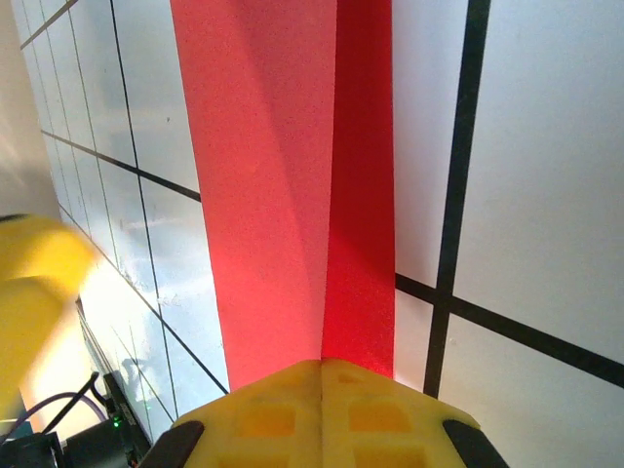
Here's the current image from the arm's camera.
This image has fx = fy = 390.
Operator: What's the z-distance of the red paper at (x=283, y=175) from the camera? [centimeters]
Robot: 11.2 centimeters
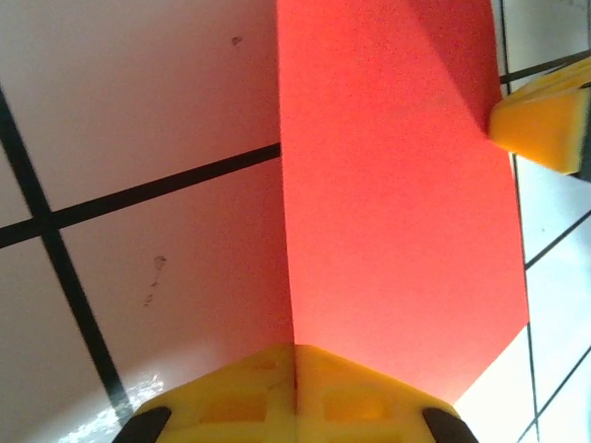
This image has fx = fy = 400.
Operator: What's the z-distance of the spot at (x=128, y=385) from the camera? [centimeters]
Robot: 9.8 centimeters
